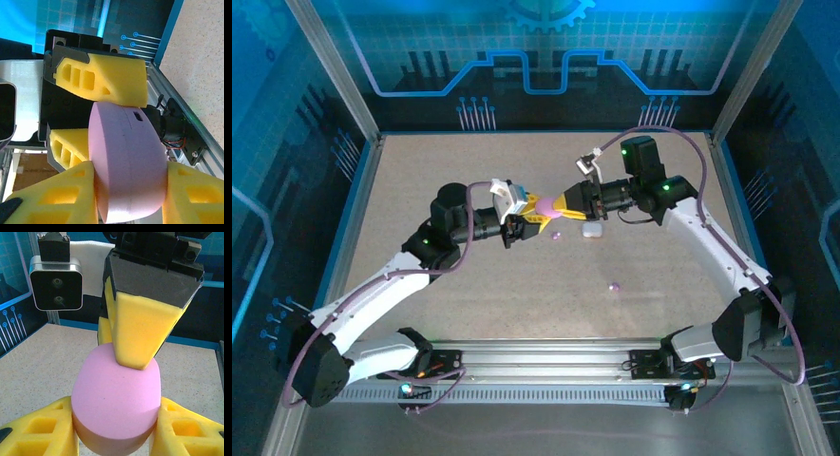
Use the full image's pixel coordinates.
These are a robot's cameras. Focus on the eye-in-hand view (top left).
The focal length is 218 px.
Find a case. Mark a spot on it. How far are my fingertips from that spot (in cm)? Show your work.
Where the fingertips would meet: pixel (131, 173), depth ≈ 9.3 cm
Case: pixel (127, 152), depth ≈ 8.0 cm
Forward = object depth - fingertip depth = 8.0 - 9.3 = -1.3 cm
Right of the fingertips ≈ -0.2 cm
Down from the fingertips ≈ -1.3 cm
Total distance = √(forward² + right² + down²) = √((-1.3)² + (-0.2)² + (-1.3)²) = 1.8 cm
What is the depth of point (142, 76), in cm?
11.5
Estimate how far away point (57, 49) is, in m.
0.136
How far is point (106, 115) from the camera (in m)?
0.091
